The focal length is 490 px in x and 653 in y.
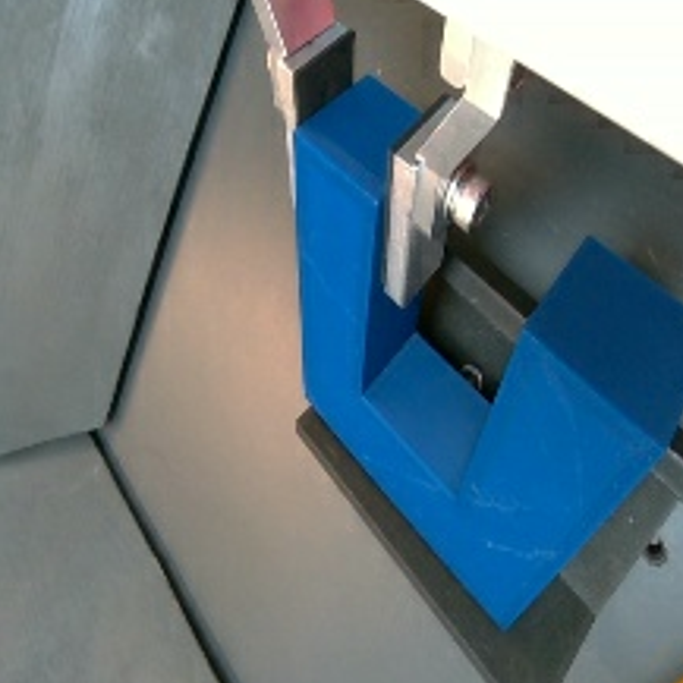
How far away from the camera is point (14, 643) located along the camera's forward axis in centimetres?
29.8

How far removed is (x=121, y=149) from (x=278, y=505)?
17.9 cm

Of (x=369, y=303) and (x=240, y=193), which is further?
(x=240, y=193)

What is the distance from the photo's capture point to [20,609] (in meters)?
0.31

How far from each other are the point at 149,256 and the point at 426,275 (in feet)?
0.74

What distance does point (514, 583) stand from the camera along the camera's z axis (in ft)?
0.50

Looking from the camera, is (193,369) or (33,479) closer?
(193,369)

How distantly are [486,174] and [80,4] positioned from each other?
0.23 metres

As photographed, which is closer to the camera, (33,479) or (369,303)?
(369,303)

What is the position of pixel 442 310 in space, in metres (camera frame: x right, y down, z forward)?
(0.042, -0.010, 0.207)

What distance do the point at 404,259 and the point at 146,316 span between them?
9.82 inches

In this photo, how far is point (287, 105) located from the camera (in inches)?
5.16

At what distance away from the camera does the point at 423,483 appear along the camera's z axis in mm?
167

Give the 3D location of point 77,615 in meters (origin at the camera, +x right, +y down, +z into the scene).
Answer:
(-0.164, 0.128, 0.304)

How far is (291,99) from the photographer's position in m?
0.13

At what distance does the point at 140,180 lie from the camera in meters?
0.29

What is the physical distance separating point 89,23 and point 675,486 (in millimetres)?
306

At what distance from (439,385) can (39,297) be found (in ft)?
0.87

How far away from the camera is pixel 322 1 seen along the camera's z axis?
12.7 centimetres

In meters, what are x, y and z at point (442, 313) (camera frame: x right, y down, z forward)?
(0.042, -0.009, 0.207)

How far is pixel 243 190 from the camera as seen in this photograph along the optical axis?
0.28 metres

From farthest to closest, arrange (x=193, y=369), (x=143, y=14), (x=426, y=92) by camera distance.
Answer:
(x=193, y=369)
(x=143, y=14)
(x=426, y=92)

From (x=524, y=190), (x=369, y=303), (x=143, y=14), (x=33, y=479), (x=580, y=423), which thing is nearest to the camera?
(x=580, y=423)
